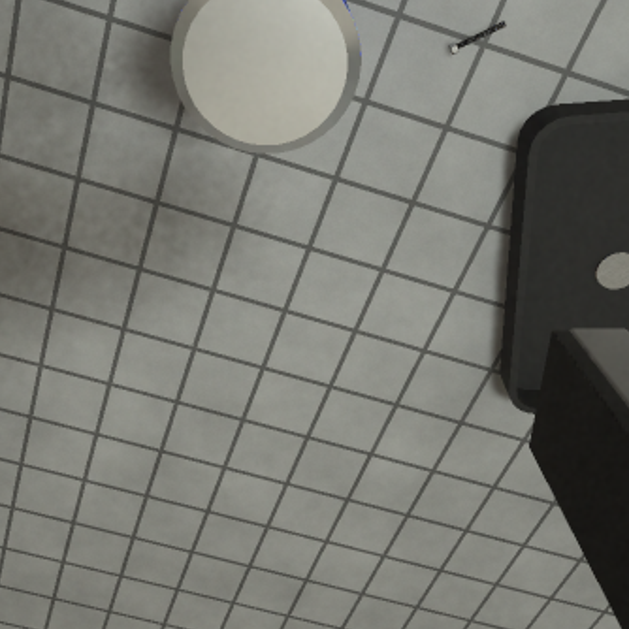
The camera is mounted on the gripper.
Relative to my fingers, the bolt is on my right.
To line the gripper up with the can at (268, 48), it needs to move 0.010m right.
Laterally, the coin lies away from the gripper tips by 0.189m right.
The along-axis distance from the fingertips to the can at (268, 48) works out to 0.113m.
The along-axis distance from the fingertips to the coin works out to 0.243m.
In the eye-in-hand camera, the up/down gap between the gripper's aim and the can at (268, 48) is 0.028m up.
